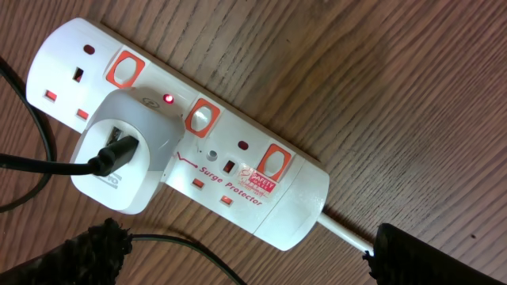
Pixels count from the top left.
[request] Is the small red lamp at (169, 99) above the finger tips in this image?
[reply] yes
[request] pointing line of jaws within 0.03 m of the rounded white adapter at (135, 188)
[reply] no
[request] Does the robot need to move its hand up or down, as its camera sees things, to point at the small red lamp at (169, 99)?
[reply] up
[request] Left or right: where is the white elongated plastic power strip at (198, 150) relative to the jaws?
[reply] left
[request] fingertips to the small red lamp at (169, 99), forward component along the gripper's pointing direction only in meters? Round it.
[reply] approx. 0.08 m
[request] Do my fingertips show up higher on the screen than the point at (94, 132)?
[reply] no
